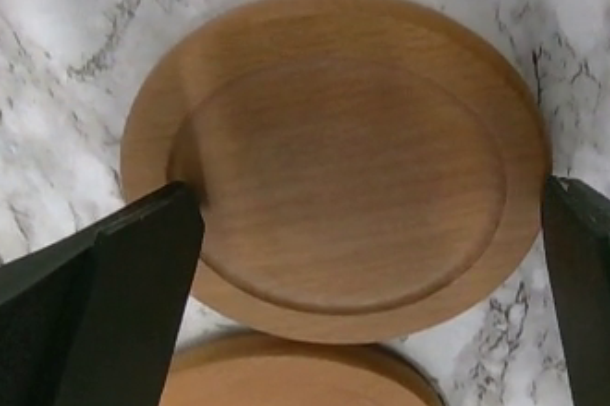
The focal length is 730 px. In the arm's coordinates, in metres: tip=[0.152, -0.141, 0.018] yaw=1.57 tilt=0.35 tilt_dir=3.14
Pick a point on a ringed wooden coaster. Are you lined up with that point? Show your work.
Ringed wooden coaster: at (357, 143)
Going straight down, the gripper lands at: (369, 192)
Error right in the picture ≈ -0.002 m
Error up in the picture ≈ 0.012 m
Picture right, in the arm's axes = (cos(yaw), sin(yaw)) = (cos(1.57), sin(1.57)) = (0.001, 1.000)
Picture up, in the arm's axes = (-sin(yaw), cos(yaw)) = (-1.000, 0.001)
Move = error right × picture right + error up × picture up = -0.002 × (0.001, 1.000) + 0.012 × (-1.000, 0.001) = (-0.012, -0.002) m
Target = tip + move = (0.152, -0.141) + (-0.012, -0.002) = (0.140, -0.143) m
Length of the move = √((-0.012)² + (-0.002)²) = 0.012 m
Lined up (within 0.02 m)? 0.012 < 0.02, so yes
